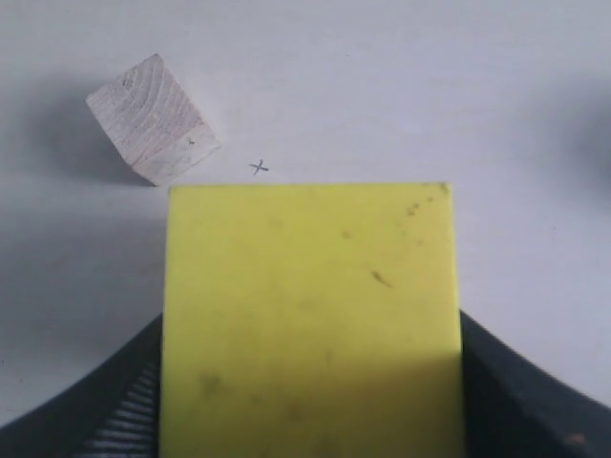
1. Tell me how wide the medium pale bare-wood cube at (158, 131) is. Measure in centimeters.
3.8 cm
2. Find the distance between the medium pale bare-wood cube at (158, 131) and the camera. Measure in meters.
0.207 m
